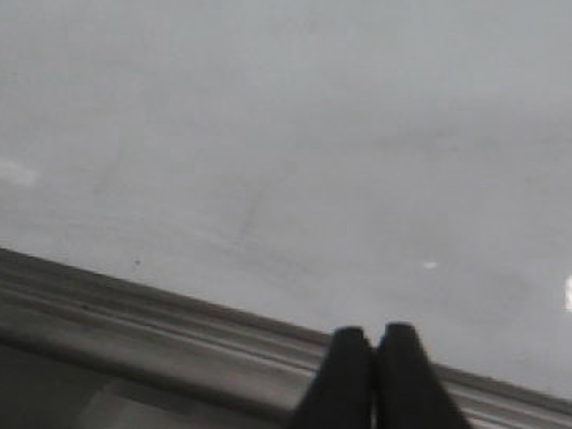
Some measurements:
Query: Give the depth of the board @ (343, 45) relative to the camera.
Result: I'd estimate 17.9 centimetres.
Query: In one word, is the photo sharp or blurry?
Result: Blurry
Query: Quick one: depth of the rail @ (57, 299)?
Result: It's roughly 19.3 centimetres from the lens.
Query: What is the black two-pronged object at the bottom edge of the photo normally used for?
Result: It is normally used for gripping and picking up objects.
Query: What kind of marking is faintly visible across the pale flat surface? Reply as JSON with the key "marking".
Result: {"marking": "smudges"}
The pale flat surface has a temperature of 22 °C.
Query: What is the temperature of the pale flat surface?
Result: 22 °C
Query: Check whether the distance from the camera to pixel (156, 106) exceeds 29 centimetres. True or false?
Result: false
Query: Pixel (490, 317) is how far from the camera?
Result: Estimated at 16.9 centimetres.
